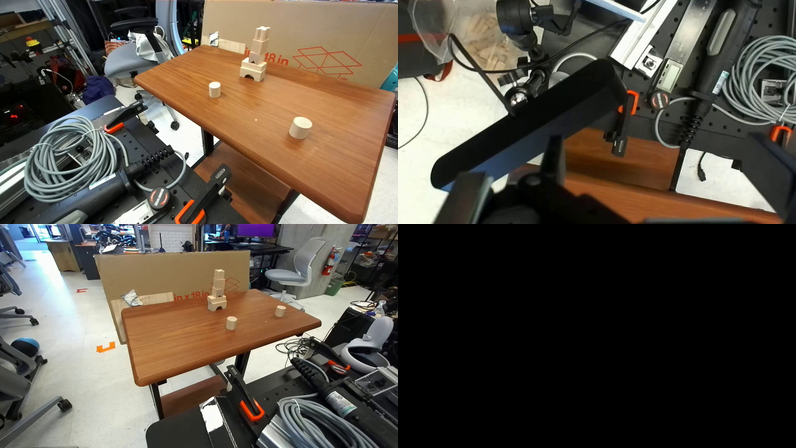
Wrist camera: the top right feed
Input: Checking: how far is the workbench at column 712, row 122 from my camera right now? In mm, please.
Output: About 555mm
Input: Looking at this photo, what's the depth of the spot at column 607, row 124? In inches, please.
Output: About 21.8in
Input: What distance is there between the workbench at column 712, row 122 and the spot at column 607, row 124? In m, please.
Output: About 0.177m
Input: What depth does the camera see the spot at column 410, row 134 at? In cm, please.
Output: About 133.4cm
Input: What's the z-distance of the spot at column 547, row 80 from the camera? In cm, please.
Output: About 51.4cm
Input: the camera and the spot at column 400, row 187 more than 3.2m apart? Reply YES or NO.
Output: NO
